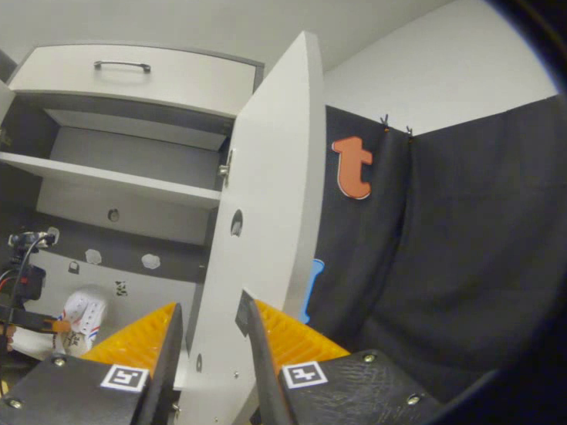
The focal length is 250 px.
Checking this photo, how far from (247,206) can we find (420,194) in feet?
2.956

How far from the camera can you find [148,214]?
1.888ft

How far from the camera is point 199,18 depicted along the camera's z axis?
46.63 inches

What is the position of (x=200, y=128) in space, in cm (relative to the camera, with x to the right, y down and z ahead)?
(-15.3, -18.6, 43.5)

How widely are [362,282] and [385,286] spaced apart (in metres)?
0.129

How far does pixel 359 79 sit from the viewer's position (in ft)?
5.106

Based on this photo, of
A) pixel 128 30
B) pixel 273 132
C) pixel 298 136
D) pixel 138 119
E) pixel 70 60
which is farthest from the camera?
pixel 128 30

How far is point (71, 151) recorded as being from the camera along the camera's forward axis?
46.9 centimetres

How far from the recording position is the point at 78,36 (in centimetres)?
101.8

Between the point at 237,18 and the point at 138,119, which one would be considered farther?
the point at 237,18

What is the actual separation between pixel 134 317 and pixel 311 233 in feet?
2.123

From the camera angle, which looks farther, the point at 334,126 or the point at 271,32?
the point at 271,32

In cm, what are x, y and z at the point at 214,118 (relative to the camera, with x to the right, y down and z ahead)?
(-11.4, -18.7, 39.1)

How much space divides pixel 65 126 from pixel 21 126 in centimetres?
21.0

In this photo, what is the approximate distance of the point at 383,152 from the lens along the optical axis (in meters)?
0.955

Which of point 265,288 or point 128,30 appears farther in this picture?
point 128,30

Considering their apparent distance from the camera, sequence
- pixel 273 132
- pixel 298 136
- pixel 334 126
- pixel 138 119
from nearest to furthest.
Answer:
pixel 298 136, pixel 273 132, pixel 138 119, pixel 334 126

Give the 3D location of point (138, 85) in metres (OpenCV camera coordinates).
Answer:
(-0.233, -0.252, 0.318)

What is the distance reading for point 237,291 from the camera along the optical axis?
0.223m

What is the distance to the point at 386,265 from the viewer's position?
0.904m

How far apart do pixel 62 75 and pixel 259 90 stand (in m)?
0.377

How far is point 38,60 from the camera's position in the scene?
0.696 ft

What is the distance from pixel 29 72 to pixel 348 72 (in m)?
2.031
